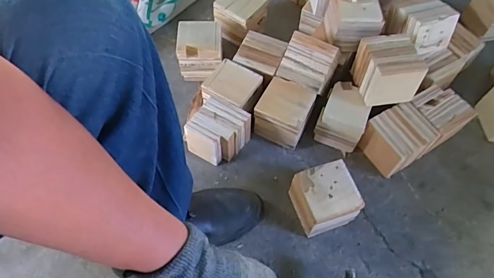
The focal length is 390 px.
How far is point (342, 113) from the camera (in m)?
0.726
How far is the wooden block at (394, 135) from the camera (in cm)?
75.0
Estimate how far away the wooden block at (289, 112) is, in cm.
76.9
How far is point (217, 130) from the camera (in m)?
0.700
